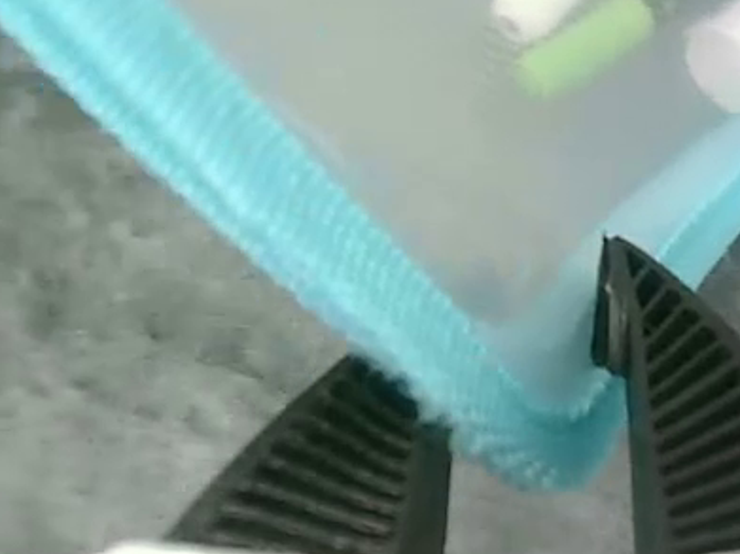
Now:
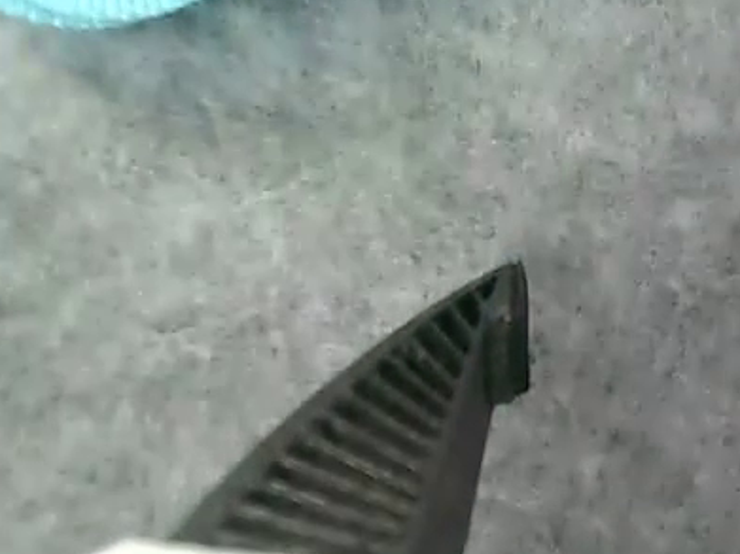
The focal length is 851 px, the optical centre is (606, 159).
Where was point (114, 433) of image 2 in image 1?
out of view
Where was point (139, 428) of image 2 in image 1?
out of view
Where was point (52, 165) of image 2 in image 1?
out of view
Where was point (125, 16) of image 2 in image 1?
hidden
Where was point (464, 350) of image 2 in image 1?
on the gripper
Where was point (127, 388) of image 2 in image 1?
out of view
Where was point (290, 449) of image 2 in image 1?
on the gripper
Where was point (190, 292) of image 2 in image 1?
out of view
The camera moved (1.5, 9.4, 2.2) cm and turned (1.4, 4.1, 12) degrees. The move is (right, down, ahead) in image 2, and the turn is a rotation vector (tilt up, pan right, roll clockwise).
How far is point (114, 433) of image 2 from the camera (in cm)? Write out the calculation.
In image 1: out of view, so can't triangulate
Depth ≈ 12.9 cm
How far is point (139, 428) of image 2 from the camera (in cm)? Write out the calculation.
In image 1: out of view, so can't triangulate
Depth ≈ 13.0 cm
